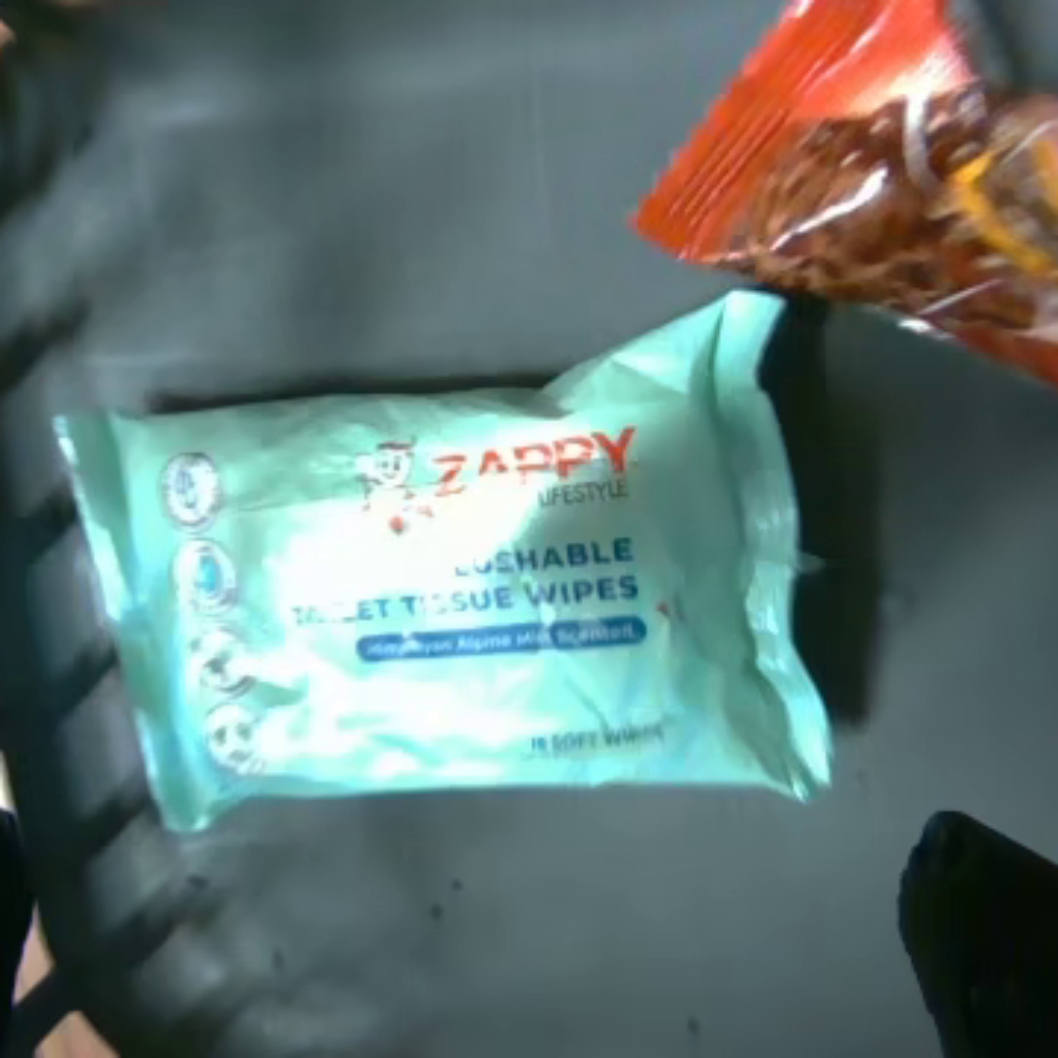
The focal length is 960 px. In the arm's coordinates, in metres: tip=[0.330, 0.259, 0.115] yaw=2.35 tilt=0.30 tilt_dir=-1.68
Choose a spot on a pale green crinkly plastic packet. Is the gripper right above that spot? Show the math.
Pale green crinkly plastic packet: at (445, 589)
Spot straight below the gripper: (522, 656)
Gap right in the picture ≈ -0.013 m
Gap up in the picture ≈ 0.010 m
Picture right, in the arm's axes = (cos(yaw), sin(yaw)) = (cos(2.35), sin(2.35)) = (-0.703, 0.711)
Picture up, in the arm's axes = (-sin(yaw), cos(yaw)) = (-0.711, -0.703)
Move = gap right × picture right + gap up × picture up = -0.013 × (-0.703, 0.711) + 0.010 × (-0.711, -0.703) = (0.002, -0.016) m
Goal = tip + move = (0.330, 0.259) + (0.002, -0.016) = (0.332, 0.243) m
Length of the move = √(0.002² + (-0.016)²) = 0.016 m
Lined up (within 0.02 m)? 0.016 < 0.02, so yes
